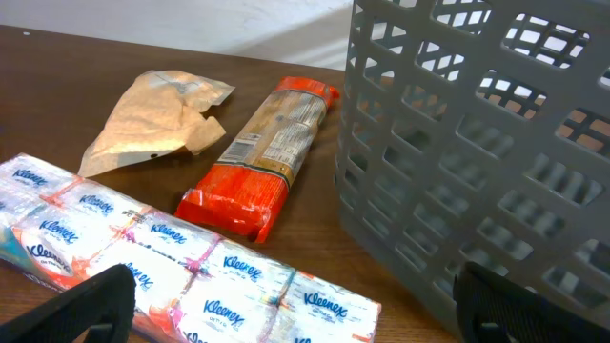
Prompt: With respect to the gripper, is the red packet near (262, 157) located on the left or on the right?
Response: Left

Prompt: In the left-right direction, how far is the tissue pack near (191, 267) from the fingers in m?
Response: 0.066 metres left

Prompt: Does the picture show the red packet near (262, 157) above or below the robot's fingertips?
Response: Above

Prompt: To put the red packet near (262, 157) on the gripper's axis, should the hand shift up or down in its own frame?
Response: Down

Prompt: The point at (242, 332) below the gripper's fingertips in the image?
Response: Yes

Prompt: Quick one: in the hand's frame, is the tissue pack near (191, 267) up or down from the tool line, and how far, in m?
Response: 0.057 metres down

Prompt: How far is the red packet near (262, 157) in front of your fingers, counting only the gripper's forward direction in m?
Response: Around 0.227 metres

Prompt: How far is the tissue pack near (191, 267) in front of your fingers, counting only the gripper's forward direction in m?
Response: Around 0.066 metres

